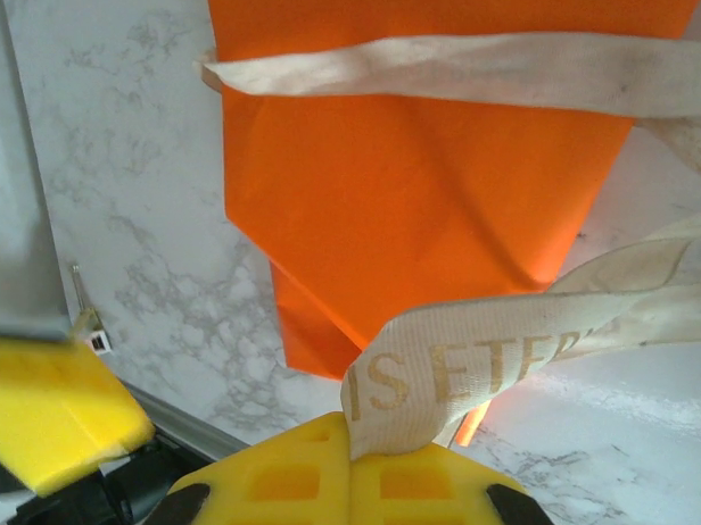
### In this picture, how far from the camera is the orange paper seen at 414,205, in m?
About 0.216 m.

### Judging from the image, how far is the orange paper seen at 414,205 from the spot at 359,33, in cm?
About 8.5 cm.

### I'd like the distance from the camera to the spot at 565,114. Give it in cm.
About 17.0 cm.

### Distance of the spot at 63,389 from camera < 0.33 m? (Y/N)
Y.

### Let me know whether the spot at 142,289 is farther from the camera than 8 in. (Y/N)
Y.

